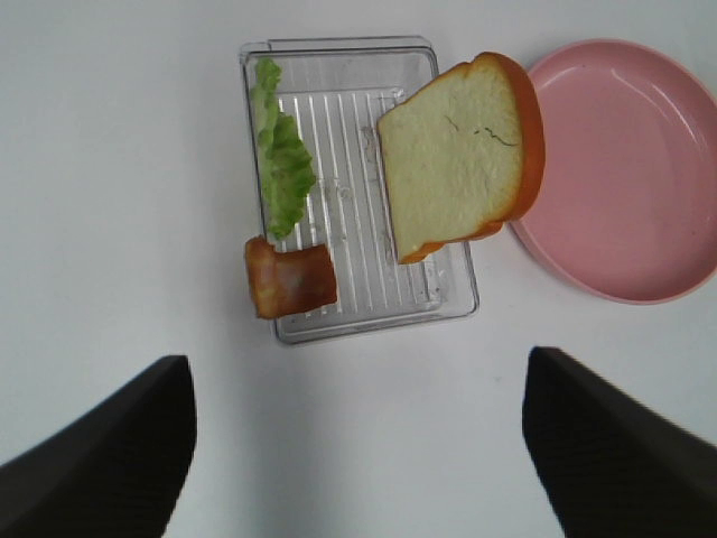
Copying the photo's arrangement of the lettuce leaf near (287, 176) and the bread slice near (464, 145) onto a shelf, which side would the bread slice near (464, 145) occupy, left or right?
right
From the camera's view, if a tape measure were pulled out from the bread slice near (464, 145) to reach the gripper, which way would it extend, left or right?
left
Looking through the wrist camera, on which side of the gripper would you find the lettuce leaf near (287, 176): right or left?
left
